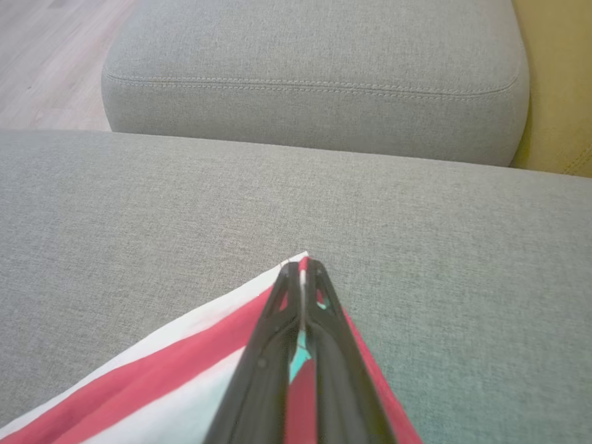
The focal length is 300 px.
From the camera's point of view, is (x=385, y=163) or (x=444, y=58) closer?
(x=385, y=163)

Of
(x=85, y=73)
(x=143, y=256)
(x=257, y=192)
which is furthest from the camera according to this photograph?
(x=85, y=73)

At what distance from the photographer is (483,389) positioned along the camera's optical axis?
0.453 feet

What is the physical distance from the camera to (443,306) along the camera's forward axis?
0.16 meters

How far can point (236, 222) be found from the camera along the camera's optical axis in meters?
0.21

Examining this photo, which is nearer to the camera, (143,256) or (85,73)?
(143,256)

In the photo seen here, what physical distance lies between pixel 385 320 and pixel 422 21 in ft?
1.14

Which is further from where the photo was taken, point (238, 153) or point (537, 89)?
point (537, 89)

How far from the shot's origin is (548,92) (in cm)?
35.3

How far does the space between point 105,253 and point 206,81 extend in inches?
10.06

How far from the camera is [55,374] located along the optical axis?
0.534 ft

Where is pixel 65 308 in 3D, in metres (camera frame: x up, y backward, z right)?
(-0.054, -0.185, -0.145)

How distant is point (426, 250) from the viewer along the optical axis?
0.606ft

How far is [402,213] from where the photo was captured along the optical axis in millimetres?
205

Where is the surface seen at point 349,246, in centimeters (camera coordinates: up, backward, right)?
(-1.5, -19.1, 3.4)

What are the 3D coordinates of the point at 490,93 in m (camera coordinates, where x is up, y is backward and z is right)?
(0.137, -0.328, 0.207)

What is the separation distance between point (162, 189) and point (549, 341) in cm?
26.3

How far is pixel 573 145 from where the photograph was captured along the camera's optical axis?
324 mm

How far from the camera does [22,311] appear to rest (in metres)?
0.19

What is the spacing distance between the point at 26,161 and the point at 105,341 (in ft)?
0.70

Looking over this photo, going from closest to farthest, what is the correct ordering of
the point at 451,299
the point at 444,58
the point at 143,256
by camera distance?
the point at 451,299, the point at 143,256, the point at 444,58

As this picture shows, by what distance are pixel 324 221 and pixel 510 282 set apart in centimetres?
11.6

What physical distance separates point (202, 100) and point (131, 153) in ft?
0.50
